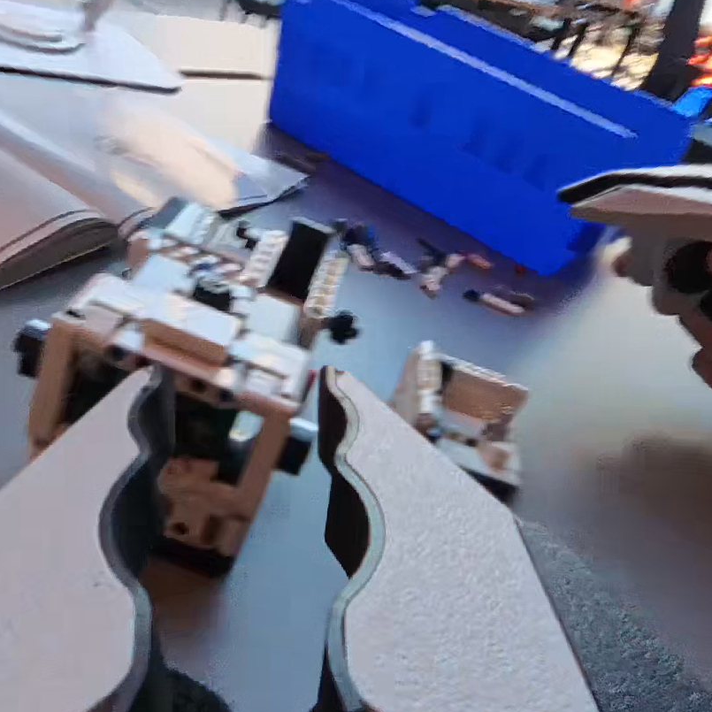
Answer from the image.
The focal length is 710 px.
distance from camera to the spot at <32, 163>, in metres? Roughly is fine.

0.37 m.

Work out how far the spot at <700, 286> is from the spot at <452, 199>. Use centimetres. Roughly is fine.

About 22 cm, straight-line.

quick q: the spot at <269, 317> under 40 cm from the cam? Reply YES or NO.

YES

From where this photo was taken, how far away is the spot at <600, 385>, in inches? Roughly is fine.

Roughly 17 in.

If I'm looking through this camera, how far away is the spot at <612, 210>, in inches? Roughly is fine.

Maybe 14 in.

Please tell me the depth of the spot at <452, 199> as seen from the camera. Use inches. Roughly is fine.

22 in or so.

